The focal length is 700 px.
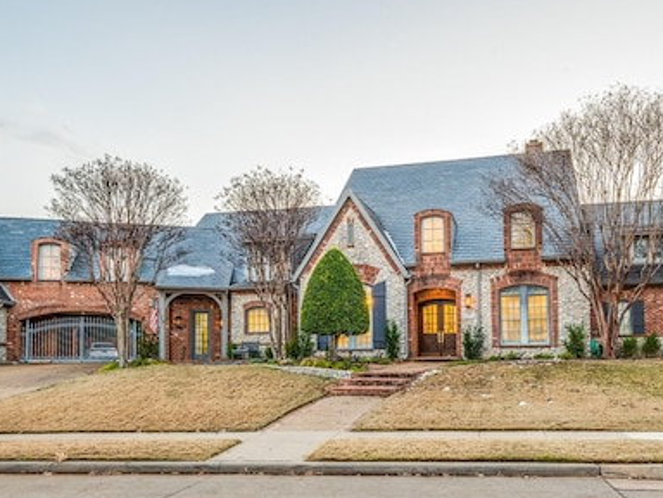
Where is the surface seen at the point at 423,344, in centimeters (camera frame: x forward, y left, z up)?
(2455, -328, -340)

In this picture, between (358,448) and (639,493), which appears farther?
(358,448)

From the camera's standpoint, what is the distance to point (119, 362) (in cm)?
2448

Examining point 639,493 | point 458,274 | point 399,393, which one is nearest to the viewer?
point 639,493

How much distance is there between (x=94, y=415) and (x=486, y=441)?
8.69 metres

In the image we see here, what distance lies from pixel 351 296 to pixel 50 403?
8.64 m

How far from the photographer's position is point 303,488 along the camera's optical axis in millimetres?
8566

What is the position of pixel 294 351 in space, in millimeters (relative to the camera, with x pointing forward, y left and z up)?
(24708, 1281, -3620)

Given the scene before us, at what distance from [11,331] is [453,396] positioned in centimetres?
2025

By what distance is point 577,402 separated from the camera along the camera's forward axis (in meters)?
14.7

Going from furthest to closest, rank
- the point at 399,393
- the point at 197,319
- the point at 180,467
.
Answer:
the point at 197,319, the point at 399,393, the point at 180,467

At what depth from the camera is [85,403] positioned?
16.6 meters

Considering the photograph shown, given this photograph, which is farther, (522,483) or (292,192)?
(292,192)

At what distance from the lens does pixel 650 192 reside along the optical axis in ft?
63.2

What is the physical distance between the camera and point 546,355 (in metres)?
22.3

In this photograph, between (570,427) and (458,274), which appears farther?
(458,274)

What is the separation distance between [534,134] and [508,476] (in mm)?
14578

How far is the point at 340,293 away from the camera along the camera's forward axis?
2109 cm

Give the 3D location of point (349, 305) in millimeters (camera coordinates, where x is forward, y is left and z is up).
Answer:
(21061, -564, -1694)

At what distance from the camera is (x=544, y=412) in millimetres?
13589

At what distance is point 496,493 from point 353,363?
1381cm

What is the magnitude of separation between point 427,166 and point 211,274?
31.8 ft

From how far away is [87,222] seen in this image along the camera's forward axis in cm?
2412
